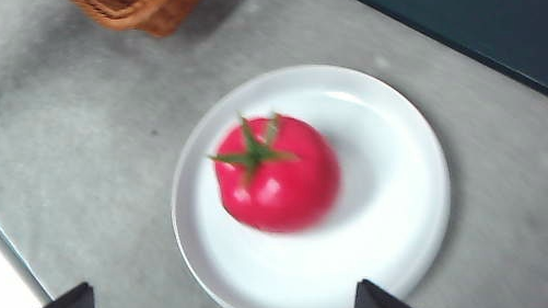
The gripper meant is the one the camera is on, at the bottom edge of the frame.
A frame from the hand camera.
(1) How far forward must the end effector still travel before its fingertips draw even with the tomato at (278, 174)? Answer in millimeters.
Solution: 169mm
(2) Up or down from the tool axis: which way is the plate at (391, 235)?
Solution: down
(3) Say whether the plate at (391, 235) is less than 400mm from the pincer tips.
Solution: yes
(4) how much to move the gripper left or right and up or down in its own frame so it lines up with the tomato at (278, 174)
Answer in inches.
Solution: right: 1.2in, down: 1.2in
